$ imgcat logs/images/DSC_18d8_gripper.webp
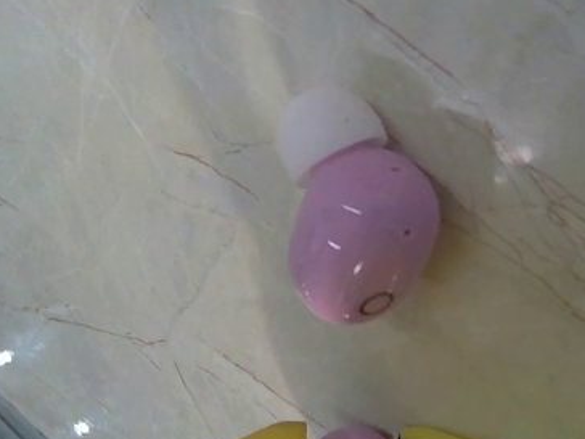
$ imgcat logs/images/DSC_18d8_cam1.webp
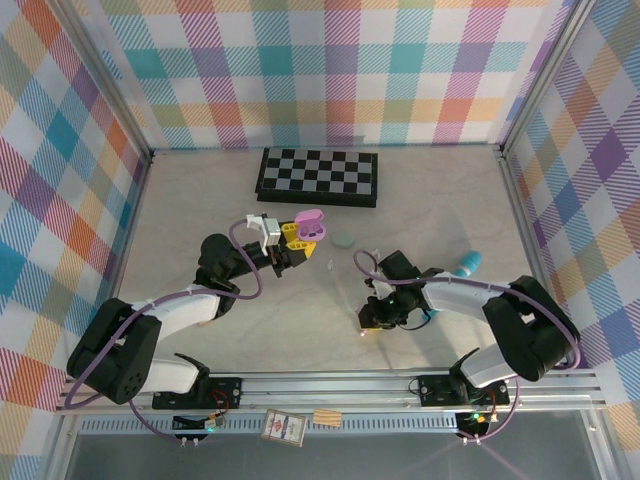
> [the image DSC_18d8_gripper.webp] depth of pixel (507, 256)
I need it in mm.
69
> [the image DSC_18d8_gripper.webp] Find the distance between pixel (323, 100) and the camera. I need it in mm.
75
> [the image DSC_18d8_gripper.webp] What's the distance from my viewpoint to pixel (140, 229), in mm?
119
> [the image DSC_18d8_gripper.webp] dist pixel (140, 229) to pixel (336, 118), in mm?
59
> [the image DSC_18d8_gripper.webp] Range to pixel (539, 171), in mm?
62
